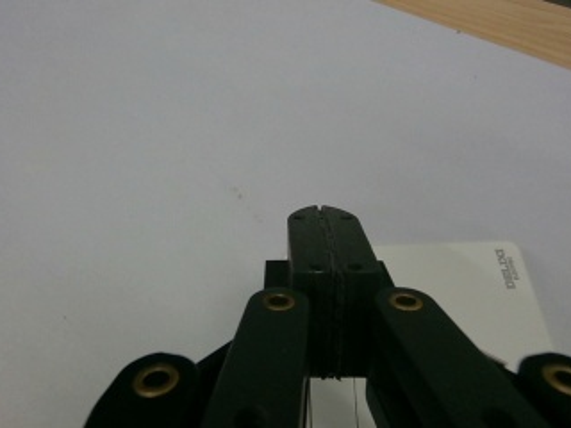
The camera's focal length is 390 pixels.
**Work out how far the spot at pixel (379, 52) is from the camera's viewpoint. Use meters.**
roughly 0.238 m

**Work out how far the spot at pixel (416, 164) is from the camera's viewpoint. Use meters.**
roughly 0.190 m

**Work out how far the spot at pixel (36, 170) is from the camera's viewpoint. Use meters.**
roughly 0.211 m

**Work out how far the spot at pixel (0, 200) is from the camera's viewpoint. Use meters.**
roughly 0.201 m

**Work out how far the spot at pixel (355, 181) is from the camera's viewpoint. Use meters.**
roughly 0.188 m

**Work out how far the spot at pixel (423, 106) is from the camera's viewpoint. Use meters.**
roughly 0.211 m

